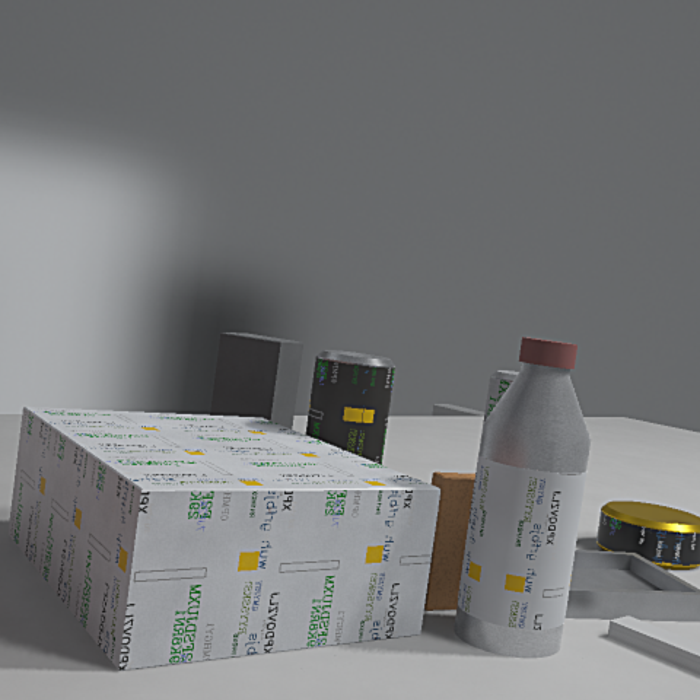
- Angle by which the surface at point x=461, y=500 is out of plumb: 0 deg
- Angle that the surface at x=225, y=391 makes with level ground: 90 deg
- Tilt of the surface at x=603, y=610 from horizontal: 90 deg
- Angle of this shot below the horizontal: 3 deg
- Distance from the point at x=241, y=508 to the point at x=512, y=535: 141 mm
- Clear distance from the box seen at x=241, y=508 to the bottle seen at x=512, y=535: 21 mm
